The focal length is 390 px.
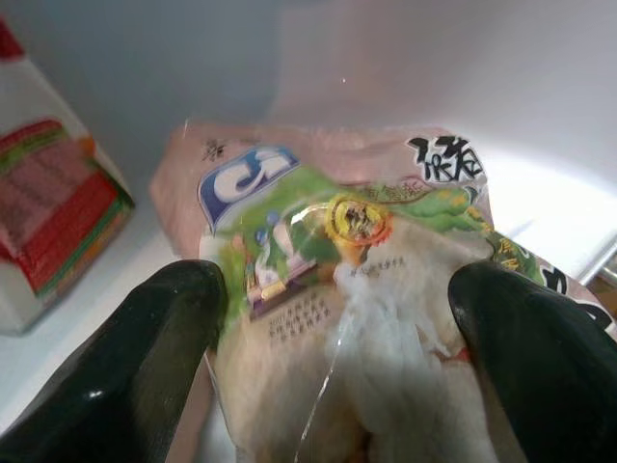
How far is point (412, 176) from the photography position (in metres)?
0.123

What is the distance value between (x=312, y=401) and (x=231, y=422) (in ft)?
0.060

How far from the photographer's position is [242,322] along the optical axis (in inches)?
3.70

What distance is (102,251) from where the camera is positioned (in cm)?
14.2

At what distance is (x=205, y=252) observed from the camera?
0.106 meters

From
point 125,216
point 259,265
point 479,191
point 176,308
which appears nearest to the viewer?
point 176,308

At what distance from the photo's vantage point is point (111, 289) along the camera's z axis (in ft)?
0.442

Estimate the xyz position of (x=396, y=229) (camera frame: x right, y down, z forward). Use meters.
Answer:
(0.021, -0.002, 0.100)

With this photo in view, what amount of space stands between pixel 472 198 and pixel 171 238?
3.67 inches

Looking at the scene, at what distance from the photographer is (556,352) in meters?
0.065

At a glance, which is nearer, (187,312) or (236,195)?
(187,312)

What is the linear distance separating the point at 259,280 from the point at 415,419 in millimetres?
46

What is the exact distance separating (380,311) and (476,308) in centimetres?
2.2

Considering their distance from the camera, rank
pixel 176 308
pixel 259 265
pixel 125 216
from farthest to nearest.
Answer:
pixel 125 216, pixel 259 265, pixel 176 308

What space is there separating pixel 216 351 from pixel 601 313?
0.296 feet

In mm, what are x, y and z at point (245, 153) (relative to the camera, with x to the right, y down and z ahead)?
(-21, -26, 123)

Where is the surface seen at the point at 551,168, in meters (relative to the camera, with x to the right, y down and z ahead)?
(0.117, -0.034, 0.191)

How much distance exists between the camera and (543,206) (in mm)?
189

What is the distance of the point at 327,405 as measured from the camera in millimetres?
81

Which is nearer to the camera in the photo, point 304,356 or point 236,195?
point 304,356

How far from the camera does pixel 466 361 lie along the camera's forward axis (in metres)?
0.085

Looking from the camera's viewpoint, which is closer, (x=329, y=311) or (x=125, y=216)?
(x=329, y=311)

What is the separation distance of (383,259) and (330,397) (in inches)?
1.34
